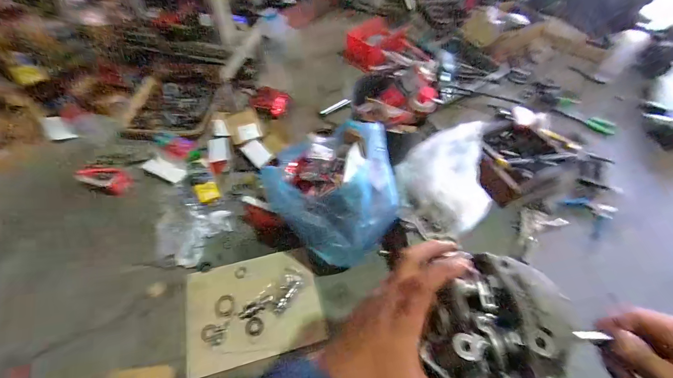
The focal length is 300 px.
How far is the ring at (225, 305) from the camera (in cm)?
69.0
